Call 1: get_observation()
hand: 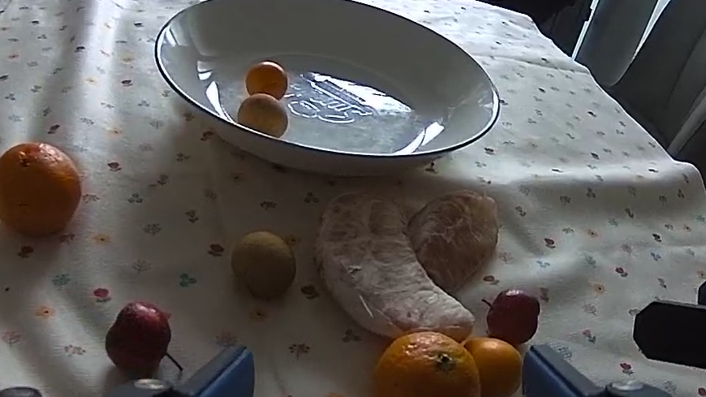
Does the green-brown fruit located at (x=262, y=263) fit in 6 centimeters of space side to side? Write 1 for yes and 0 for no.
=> 1
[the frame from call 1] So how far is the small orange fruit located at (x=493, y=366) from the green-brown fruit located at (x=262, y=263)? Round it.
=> About 10 centimeters apart.
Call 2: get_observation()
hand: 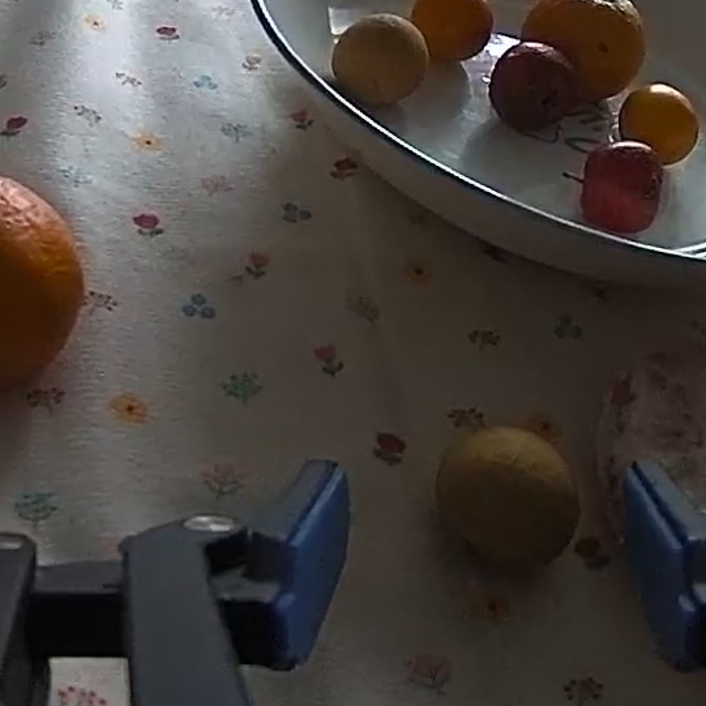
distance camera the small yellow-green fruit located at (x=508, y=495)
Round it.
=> I'd say 17 centimeters.
